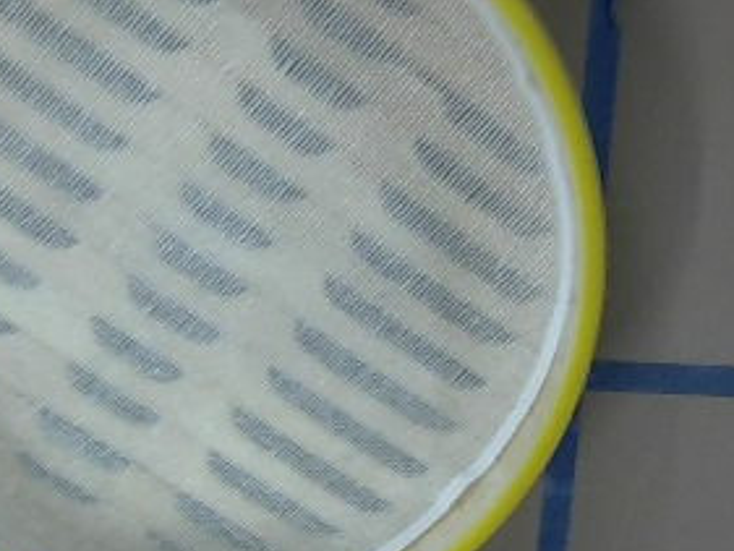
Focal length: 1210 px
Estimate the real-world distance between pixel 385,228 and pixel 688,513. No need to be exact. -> About 14cm apart.
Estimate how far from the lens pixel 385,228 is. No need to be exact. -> It's about 35cm away.
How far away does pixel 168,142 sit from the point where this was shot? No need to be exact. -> I'd say 35cm.
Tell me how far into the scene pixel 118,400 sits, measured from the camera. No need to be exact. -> Roughly 36cm from the viewpoint.
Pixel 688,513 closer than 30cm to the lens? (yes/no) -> No.
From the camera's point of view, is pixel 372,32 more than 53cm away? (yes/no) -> No.
